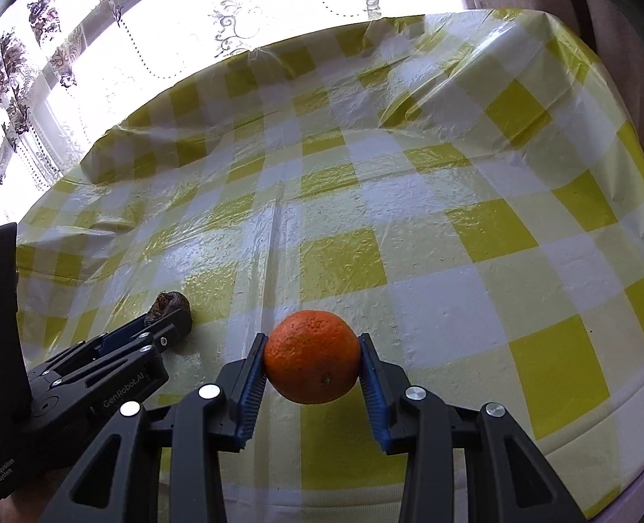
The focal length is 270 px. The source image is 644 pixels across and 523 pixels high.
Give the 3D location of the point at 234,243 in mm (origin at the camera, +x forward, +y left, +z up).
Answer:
(241, 81, 17)

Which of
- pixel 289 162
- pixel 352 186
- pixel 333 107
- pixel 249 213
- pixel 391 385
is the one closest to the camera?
pixel 391 385

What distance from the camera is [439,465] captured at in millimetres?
46

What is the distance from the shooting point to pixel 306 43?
375 millimetres

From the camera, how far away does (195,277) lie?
226 millimetres

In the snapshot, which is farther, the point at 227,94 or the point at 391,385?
the point at 227,94

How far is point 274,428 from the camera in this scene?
12.1cm

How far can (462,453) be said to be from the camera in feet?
0.275

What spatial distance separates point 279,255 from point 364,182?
0.107 m

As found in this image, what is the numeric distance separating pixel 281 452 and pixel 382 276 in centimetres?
11.9

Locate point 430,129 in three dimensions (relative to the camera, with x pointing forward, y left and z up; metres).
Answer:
(0.274, -0.128, 0.157)

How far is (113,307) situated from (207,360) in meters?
0.187

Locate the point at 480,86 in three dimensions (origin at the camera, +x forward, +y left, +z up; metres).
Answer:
(0.207, -0.169, 0.189)

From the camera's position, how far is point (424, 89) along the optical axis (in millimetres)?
272

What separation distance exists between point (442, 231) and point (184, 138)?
1.522ft

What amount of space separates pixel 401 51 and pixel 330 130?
20.2cm

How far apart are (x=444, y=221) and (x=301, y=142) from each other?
255 millimetres

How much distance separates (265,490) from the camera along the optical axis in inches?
3.82

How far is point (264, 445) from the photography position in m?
0.115

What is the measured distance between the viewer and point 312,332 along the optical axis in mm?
100

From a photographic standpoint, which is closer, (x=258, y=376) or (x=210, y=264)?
(x=258, y=376)

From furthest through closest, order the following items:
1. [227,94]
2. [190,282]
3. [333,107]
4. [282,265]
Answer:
[227,94] > [333,107] > [190,282] > [282,265]

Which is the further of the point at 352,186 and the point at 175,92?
the point at 175,92
